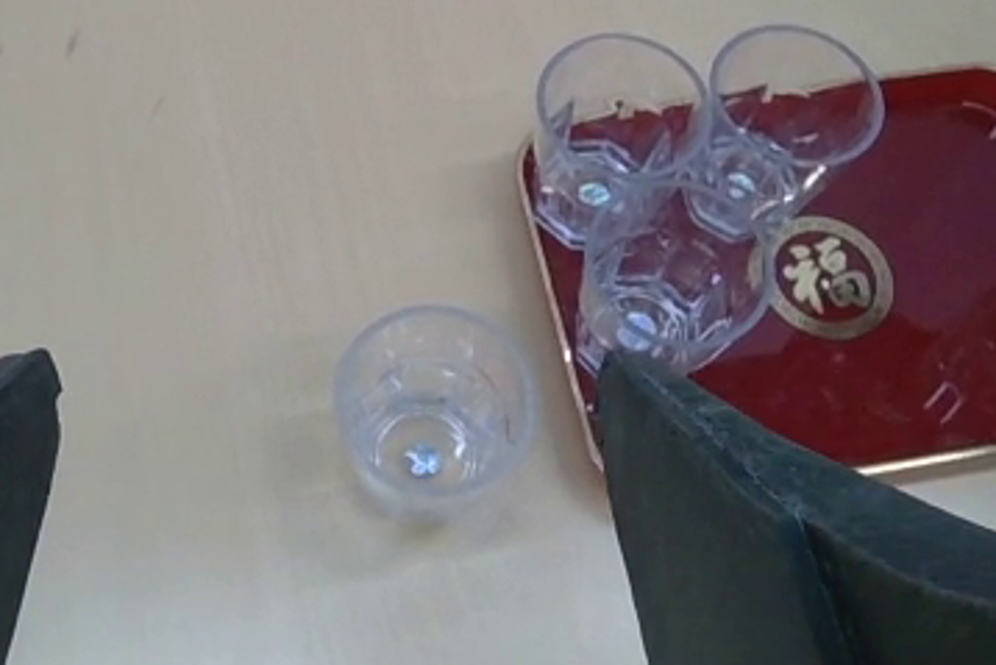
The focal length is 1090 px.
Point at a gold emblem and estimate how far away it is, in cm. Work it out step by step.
Location: (836, 279)
Edge pixels: (777, 278), (891, 278)
Span in the image = 891 - 777 = 114 px
Physical span ≈ 4.7 cm
Depth = focal length × physical span / span in the image = 1090 × 4.7 / 114 = 44.9 cm
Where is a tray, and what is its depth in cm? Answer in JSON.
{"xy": [964, 310], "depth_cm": 43.5}
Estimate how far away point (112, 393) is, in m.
0.413
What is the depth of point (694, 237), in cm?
43.5
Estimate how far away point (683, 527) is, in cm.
11.5
